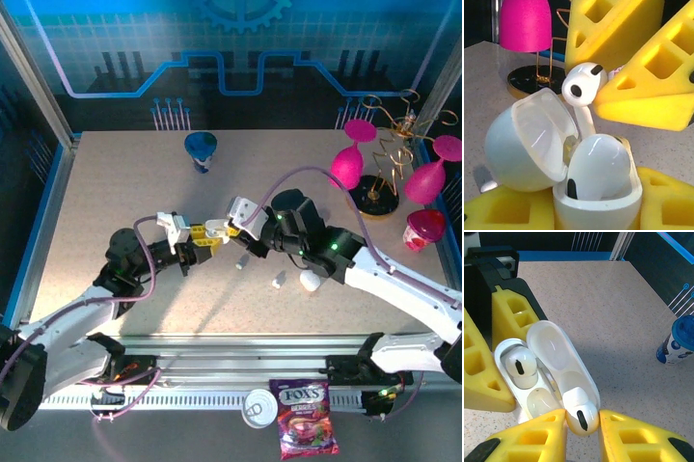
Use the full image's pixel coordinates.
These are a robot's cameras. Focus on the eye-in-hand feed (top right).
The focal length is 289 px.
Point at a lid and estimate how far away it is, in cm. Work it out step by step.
Location: (523, 139)
Edges: (511, 106), (551, 186)
Apparent span = sqrt((551 - 511)**2 + (186 - 106)**2) = 89 px
True span ~ 2.0 cm
Depth = focal length * true span / apparent span = 289 * 2.0 / 89 = 6.5 cm
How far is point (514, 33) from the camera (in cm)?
43.1
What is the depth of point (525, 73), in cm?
65.0
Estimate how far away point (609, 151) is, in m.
0.067
